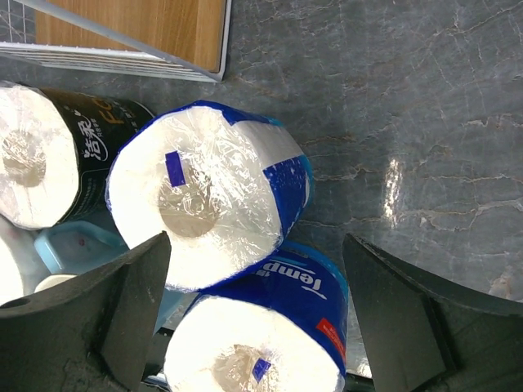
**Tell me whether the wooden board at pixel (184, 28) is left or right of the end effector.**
Left.

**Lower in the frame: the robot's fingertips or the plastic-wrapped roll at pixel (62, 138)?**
The robot's fingertips.

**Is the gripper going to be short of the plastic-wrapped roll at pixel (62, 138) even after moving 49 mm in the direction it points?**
Yes.

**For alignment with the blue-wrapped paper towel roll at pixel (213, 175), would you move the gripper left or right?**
Left.

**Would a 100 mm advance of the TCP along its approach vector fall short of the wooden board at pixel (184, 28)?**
Yes.

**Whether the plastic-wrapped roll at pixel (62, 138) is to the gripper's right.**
No.

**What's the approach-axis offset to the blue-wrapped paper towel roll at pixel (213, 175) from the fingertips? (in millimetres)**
36 mm.

